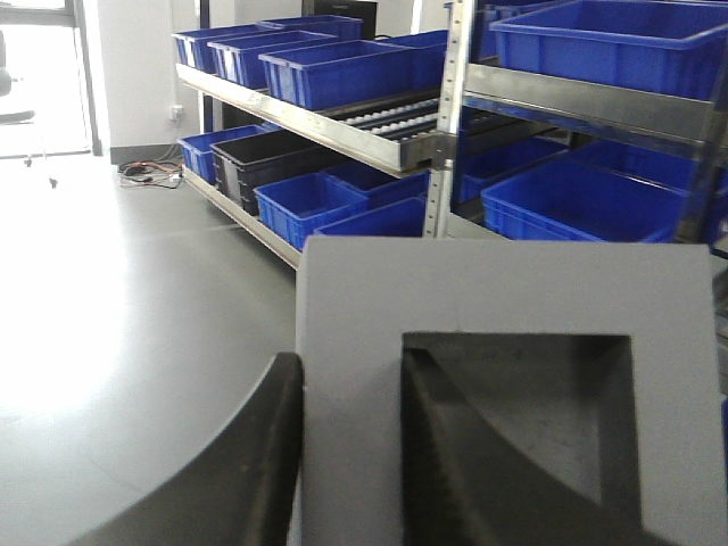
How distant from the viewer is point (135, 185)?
3.409 metres

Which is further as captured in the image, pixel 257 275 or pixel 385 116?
pixel 257 275

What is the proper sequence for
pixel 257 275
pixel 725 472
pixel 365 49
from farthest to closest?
pixel 257 275, pixel 365 49, pixel 725 472

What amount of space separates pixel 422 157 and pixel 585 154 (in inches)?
17.74

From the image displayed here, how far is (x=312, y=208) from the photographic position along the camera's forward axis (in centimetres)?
249.5

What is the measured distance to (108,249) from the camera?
102.16 inches

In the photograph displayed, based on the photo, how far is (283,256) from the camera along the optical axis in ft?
7.388

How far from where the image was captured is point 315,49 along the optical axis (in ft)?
6.997

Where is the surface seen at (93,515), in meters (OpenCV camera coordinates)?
(-0.587, 0.613, 1.294)

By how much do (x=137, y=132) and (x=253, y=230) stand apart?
1.808 meters

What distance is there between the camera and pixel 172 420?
1.603 m

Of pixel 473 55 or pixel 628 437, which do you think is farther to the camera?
pixel 473 55

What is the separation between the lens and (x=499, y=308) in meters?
0.111

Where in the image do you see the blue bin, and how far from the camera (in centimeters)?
[298, 220], 206.6 centimeters

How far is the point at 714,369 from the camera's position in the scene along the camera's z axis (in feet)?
0.365

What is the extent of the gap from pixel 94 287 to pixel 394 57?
147.3 cm

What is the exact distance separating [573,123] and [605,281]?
1.217 m

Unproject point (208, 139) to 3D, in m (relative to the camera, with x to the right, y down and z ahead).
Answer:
(-0.756, -0.578, 2.998)
